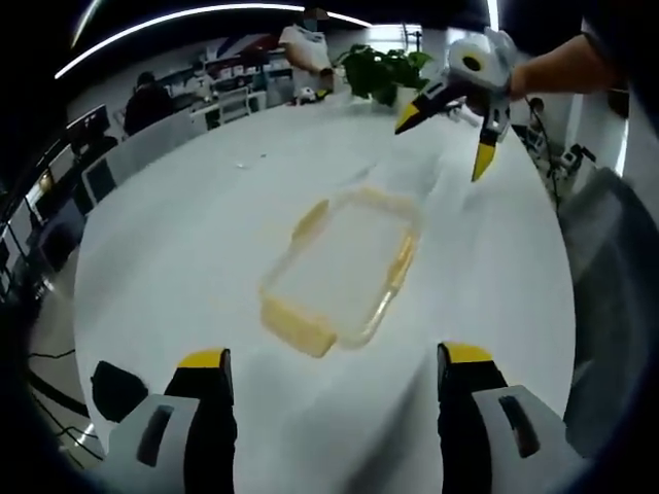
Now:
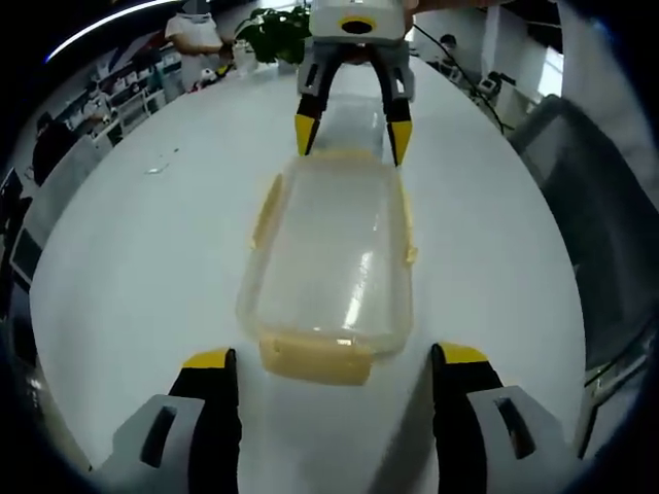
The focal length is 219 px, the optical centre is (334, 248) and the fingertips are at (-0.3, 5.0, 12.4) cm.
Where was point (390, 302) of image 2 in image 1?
[370, 309]
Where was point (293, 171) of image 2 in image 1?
[342, 201]
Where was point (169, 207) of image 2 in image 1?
[244, 197]
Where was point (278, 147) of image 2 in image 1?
[340, 175]
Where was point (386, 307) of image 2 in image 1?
[365, 311]
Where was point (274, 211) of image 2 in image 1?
[316, 225]
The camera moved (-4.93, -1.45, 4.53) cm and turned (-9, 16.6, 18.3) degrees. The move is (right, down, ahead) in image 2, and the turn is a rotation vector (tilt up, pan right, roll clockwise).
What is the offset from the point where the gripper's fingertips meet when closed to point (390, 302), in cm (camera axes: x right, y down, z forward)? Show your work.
Same point in image 1: (370, 309)
Lens distortion: small
Without the rotation = (370, 309) rotated by (9, -16.6, -18.3) degrees = (318, 269)
Parallax in x = 318 - 390 = -72 px
Pixels from centre = 318 - 334 = -16 px
Depth = (focal length * move right - pixels from centre * move ahead) / parallax = (219 * (-4.93) - (-16) * 4.53) / (-72) = (-1079.67 - (-72.48)) / (-72) = -1007.19 / (-72) = 14.0 cm
Right of the camera: about 3.8 cm
Down from the camera: about 3.6 cm
From the fingertips = (right, down, depth) - fingertips = (3.8, 3.6, 14.0) - (-0.3, 5.0, 12.4) = (4.1, -1.4, 1.6) cm
Between the fingers? no
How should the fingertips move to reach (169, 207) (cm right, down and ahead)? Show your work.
Same point in image 1: (244, 197)
Lens distortion: too large to triangulate
Depth by eye: about 19.2 cm
Right of the camera: about -18.7 cm
Down from the camera: about -4.7 cm
From the fingertips = (right, down, depth) - fingertips = (-18.7, -4.7, 19.2) - (-0.3, 5.0, 12.4) = (-18.4, -9.7, 6.8) cm
Between the fingers? no
